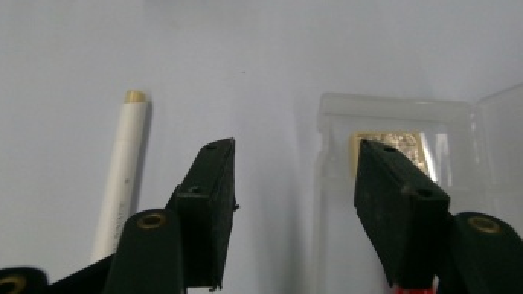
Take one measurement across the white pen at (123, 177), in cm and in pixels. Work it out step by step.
Physical size: about 1.1 cm
Edges: (109, 175), (133, 180)
Apparent size = sqrt((133 - 109)^2 + (180 - 175)^2) = 25 px
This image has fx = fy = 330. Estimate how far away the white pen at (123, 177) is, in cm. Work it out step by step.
Distance = focal length * physical size / apparent size = 330 * 1.1 / 25 = 14.5 cm
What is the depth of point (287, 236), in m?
0.157
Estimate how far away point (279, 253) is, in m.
0.154
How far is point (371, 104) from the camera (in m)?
0.179
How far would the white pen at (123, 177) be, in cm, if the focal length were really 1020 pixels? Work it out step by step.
Distance = focal length * physical size / apparent size = 1020 * 1.1 / 25 = 44.9 cm
